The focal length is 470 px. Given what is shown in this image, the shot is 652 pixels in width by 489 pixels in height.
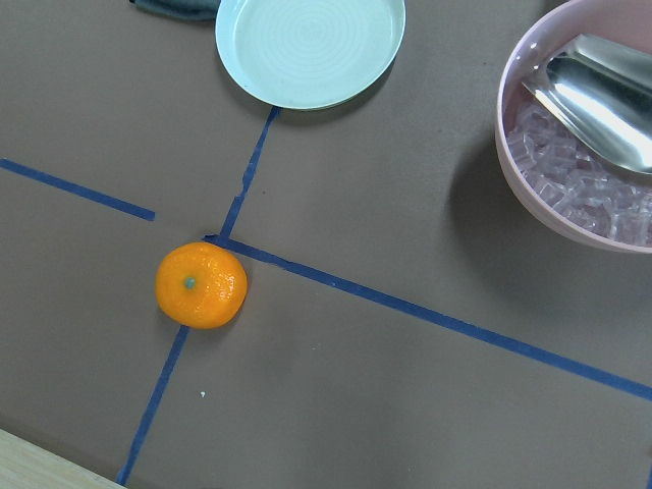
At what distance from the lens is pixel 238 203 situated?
44.8 centimetres

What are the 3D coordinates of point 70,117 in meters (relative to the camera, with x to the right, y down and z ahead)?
(-0.265, -0.130, 0.486)

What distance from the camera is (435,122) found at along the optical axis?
0.442 metres

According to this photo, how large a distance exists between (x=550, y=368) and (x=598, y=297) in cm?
7.2

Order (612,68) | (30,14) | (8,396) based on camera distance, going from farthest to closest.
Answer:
(30,14), (8,396), (612,68)

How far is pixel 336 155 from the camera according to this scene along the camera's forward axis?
1.465 feet

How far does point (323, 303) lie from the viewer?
1.379ft

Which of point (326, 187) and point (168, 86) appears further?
point (168, 86)

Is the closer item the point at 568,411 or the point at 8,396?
the point at 568,411

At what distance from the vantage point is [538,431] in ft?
1.249

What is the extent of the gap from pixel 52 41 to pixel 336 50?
0.311 m

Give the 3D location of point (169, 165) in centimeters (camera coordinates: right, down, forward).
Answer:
(-15.5, -7.6, 46.3)

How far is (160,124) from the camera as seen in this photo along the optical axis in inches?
18.63

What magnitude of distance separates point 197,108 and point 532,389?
1.321ft

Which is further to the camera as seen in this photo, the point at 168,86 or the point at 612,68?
the point at 168,86

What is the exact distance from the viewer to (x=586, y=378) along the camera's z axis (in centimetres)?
38.5

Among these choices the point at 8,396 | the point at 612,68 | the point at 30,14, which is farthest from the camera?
the point at 30,14

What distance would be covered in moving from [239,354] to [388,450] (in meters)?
0.151

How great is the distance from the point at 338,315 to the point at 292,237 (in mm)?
83

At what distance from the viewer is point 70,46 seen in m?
0.503

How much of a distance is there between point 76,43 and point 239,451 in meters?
0.449

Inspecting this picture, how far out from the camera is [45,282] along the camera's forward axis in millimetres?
453

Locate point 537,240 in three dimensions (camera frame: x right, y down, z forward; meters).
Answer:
(0.183, -0.002, 0.411)
